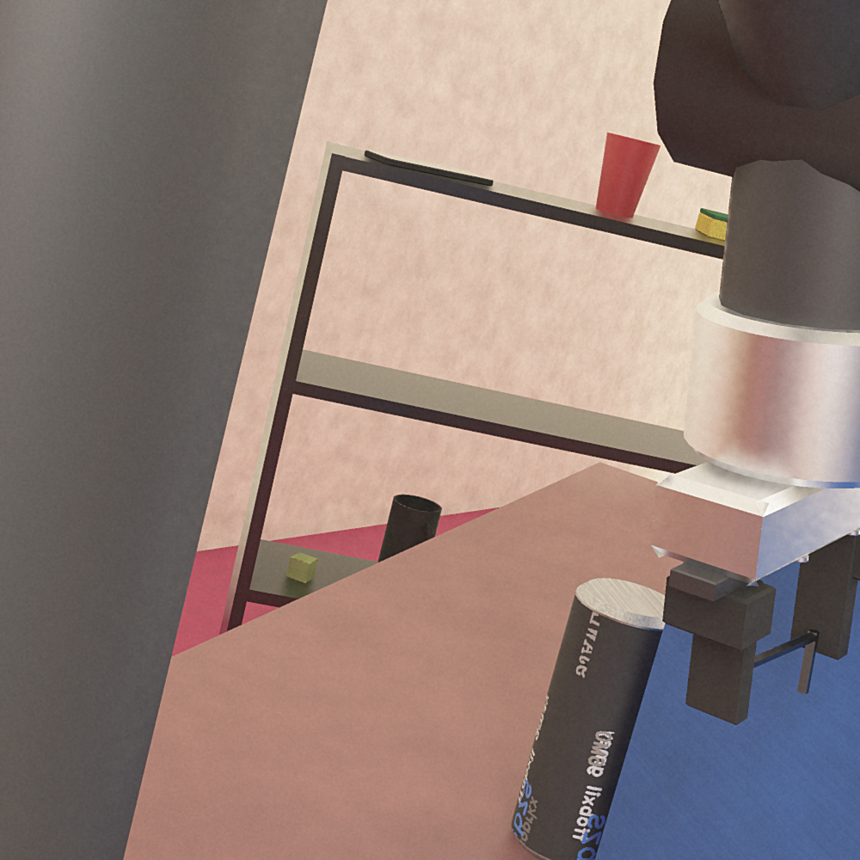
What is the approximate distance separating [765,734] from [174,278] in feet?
1.495

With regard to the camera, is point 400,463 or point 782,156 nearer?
point 782,156

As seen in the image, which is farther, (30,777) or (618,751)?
(618,751)

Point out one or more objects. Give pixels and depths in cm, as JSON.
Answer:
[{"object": "hex key", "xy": [795, 643], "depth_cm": 47.6}]

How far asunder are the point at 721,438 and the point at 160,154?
30.3cm

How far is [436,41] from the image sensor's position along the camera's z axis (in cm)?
360.4

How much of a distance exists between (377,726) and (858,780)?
0.347 metres

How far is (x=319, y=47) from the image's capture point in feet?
10.844

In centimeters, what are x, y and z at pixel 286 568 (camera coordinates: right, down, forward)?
(-19.1, 18.5, 193.7)

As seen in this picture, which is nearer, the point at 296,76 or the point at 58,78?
the point at 58,78

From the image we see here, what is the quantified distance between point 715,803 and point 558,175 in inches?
147.10

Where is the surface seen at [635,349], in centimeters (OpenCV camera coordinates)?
(69.4, -27.1, 489.4)

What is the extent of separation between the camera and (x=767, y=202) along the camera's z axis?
408 mm

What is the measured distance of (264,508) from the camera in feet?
5.933

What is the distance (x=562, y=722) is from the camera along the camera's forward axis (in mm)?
684

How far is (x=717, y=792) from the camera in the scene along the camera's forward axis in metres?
0.583

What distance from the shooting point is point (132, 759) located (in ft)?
0.573

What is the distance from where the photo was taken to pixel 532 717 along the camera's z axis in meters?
0.860
